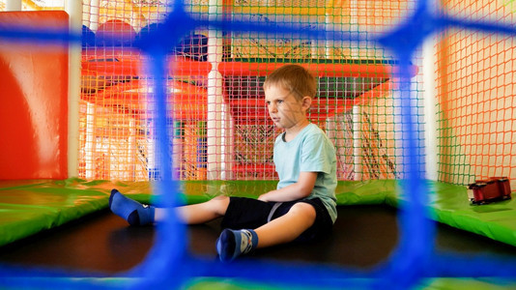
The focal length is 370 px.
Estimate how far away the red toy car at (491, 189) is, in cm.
118.0
